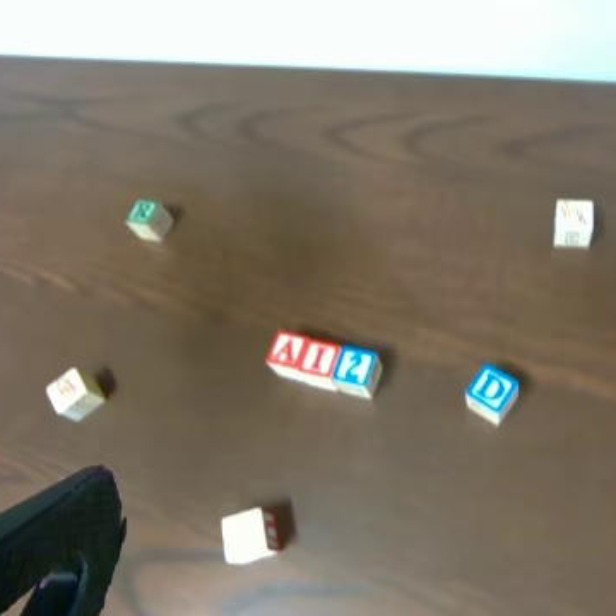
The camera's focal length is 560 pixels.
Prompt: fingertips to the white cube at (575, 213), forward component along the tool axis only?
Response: I'd say 0.39 metres.

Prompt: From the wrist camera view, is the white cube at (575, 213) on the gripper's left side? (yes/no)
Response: no

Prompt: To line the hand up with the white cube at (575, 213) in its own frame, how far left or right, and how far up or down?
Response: It's 0.16 metres to the right and 0.05 metres down.

